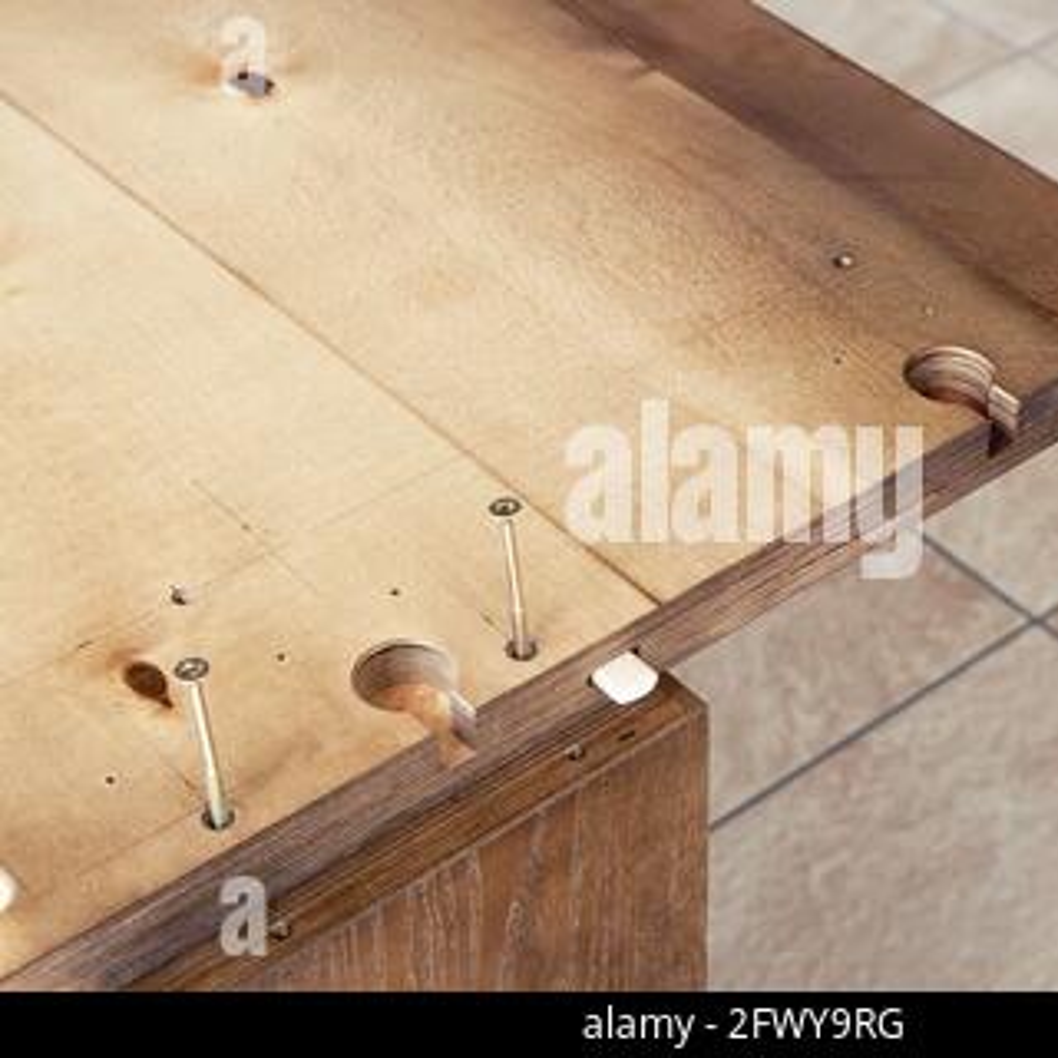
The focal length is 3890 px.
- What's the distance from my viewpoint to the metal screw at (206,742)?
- It's about 746 millimeters away.
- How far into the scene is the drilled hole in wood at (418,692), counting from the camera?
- I'd estimate 789 millimeters.
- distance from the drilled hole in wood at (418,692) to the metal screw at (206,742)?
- Straight line: 58 millimeters.
